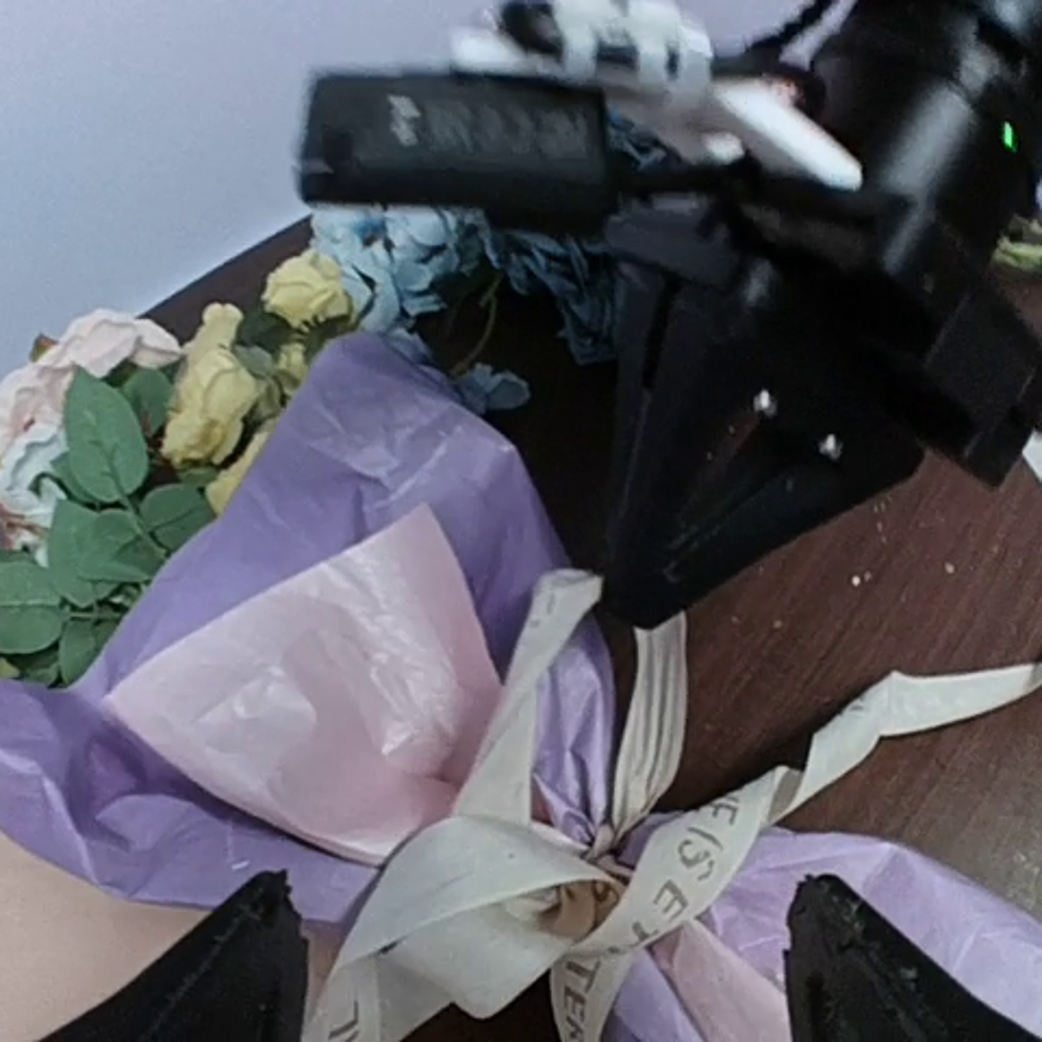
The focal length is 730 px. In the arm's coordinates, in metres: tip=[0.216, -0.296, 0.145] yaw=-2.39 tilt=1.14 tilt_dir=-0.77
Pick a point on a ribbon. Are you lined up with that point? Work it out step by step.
Ribbon: at (435, 934)
Where the gripper would land if it went straight down: (580, 984)
Gap right in the picture ≈ -0.024 m
Gap up in the picture ≈ 0.003 m
Picture right, in the arm's axes = (cos(yaw), sin(yaw)) = (cos(-2.39), sin(-2.39)) = (-0.731, -0.683)
Picture up, in the arm's axes = (-sin(yaw), cos(yaw)) = (0.683, -0.731)
Move = gap right · picture right + gap up · picture up = -0.024 · (-0.731, -0.683) + 0.003 · (0.683, -0.731) = (0.020, 0.014) m
New position = tip + move = (0.216, -0.296) + (0.020, 0.014) = (0.236, -0.282) m
Distance to move = √(0.020² + 0.014²) = 0.024 m
Lined up (within 0.02 m)? 0.024 ≥ 0.02, so no
